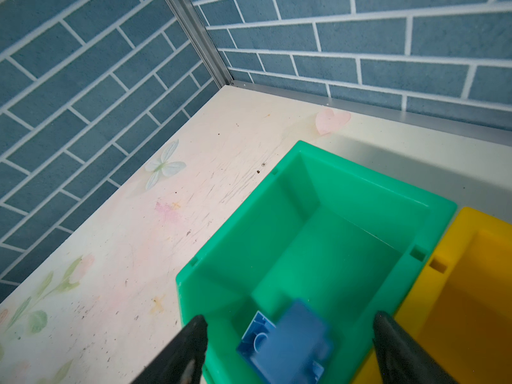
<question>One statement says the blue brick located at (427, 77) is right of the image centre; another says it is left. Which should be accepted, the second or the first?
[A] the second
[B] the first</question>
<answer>B</answer>
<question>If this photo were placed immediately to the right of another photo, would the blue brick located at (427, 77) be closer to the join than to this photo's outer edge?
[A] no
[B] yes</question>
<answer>A</answer>
